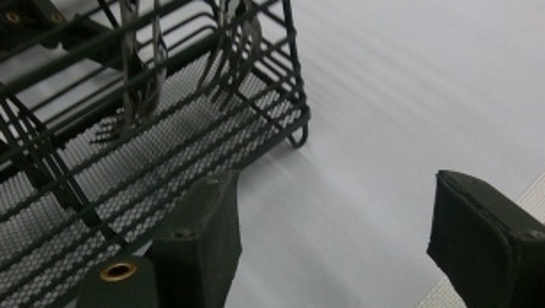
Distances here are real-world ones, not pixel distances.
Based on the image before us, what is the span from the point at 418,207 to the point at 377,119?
57mm

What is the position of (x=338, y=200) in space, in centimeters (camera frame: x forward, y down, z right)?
(18.3, 2.3, 3.2)

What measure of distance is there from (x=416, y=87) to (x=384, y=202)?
0.257 ft

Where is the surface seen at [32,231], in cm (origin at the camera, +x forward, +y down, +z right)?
(19.9, 3.9, -11.9)

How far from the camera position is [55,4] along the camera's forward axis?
0.315 metres

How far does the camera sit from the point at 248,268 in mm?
171

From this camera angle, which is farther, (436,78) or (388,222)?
(436,78)

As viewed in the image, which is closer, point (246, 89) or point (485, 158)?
point (485, 158)

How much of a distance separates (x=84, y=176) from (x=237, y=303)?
112 millimetres

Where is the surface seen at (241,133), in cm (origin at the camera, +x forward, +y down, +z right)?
(20.9, -1.1, -1.6)

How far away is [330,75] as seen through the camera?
23.3 cm

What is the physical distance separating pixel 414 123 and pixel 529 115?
2.39 inches

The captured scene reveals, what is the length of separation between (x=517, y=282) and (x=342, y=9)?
23.7 centimetres

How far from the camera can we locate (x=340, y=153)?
199 millimetres

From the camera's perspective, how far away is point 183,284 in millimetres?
71

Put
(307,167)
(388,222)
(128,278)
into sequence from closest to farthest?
(128,278) → (388,222) → (307,167)

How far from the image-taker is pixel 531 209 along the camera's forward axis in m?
0.165

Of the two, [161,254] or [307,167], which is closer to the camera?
[161,254]

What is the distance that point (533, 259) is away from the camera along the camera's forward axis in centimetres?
6.3

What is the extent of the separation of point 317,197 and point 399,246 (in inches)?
1.77

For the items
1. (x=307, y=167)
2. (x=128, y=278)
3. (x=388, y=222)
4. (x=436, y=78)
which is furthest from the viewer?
(x=436, y=78)

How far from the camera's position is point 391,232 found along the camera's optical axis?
0.170 meters

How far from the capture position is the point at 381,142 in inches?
7.83
